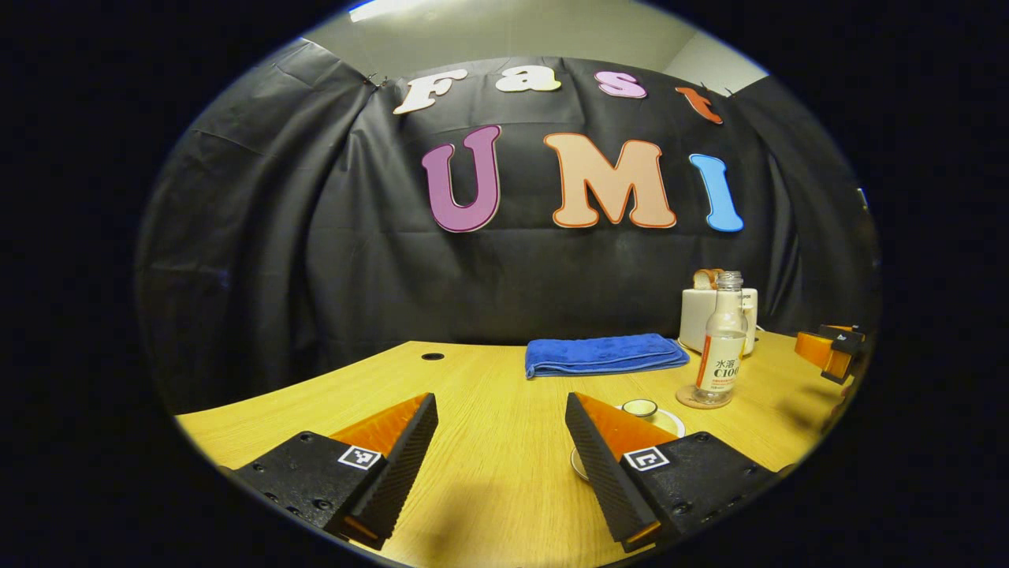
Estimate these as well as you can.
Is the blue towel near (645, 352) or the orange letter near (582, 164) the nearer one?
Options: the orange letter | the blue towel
the blue towel

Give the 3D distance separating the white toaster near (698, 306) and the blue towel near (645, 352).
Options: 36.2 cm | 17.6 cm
17.6 cm

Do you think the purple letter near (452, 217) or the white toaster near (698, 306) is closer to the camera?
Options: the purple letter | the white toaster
the white toaster

